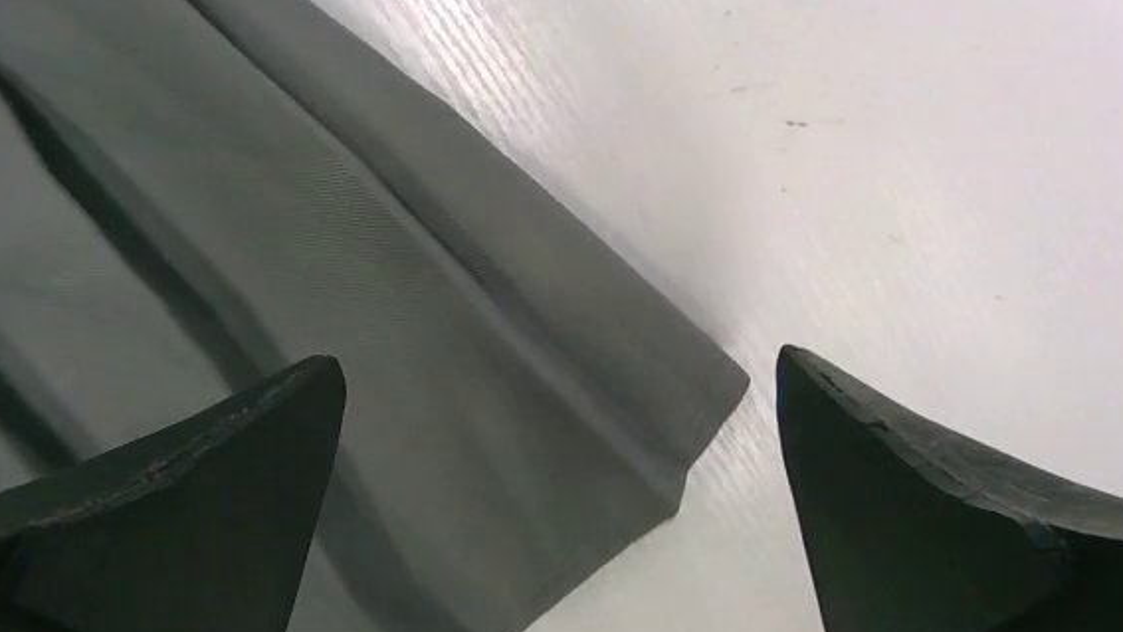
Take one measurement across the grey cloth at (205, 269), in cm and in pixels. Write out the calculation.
True size ≈ 14.1 cm
Endpoints: (58, 433), (389, 65)
Size in pixels = √((389 − 58)² + (433 − 65)²) = 495 px
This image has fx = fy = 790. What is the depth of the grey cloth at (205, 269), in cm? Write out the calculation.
Depth = focal length × true size ÷ size in pixels = 790 × 14.1 ÷ 495 = 22.5 cm
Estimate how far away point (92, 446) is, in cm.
22.1
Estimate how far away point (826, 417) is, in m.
0.12
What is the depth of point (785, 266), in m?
0.23
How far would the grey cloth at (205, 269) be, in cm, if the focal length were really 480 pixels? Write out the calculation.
Depth = focal length × true size ÷ size in pixels = 480 × 14.1 ÷ 495 = 13.7 cm
